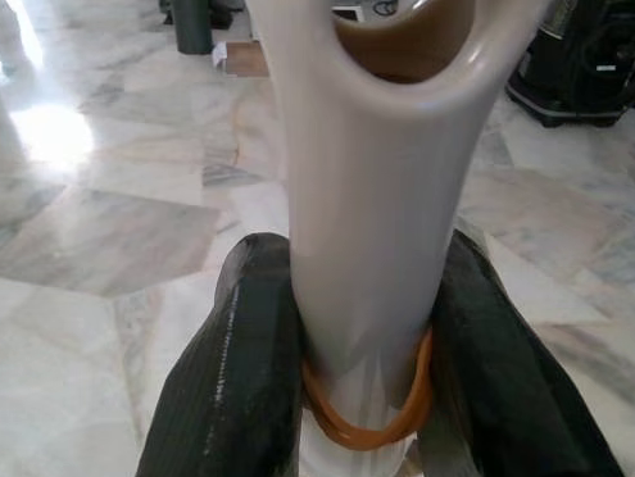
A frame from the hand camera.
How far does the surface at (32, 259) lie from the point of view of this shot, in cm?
110.6 cm.
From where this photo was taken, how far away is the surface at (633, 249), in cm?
120.5 cm.
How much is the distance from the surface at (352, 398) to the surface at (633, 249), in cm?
133.8 cm.
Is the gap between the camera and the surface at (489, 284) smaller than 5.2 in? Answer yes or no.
Yes.
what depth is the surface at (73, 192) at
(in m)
1.258 m.
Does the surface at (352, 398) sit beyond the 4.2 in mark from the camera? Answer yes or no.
No.
